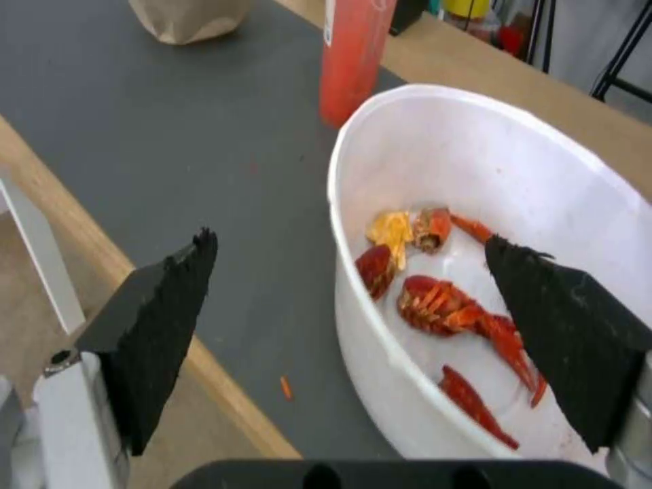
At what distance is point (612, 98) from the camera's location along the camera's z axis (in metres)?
2.125

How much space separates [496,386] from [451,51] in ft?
1.601

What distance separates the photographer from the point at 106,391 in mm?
72

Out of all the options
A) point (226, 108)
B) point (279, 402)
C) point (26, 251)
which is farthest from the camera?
point (26, 251)

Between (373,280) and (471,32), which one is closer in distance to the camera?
(373,280)

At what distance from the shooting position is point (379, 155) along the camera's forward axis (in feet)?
0.870

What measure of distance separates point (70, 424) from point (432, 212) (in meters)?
0.281

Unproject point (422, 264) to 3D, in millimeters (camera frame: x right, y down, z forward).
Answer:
(86, 14, 293)

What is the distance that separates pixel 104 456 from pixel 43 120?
0.392m

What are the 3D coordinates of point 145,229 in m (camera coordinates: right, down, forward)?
(-0.159, -0.009, 0.288)

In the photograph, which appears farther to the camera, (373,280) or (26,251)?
(26,251)

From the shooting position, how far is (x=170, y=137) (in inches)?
13.80

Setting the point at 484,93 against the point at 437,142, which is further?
the point at 484,93

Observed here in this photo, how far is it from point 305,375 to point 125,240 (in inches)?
6.96

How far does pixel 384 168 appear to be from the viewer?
0.275 metres

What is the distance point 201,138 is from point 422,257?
248 mm

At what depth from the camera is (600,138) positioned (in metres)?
0.497

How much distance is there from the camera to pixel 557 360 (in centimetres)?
9.2

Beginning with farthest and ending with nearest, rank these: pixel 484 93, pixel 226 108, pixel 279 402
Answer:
pixel 484 93 > pixel 226 108 > pixel 279 402

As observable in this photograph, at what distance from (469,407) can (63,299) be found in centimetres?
102.4

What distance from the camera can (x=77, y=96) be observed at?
1.187 feet

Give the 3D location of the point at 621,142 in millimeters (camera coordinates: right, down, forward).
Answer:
(452, -115, 499)

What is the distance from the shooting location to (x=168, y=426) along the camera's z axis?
0.897m
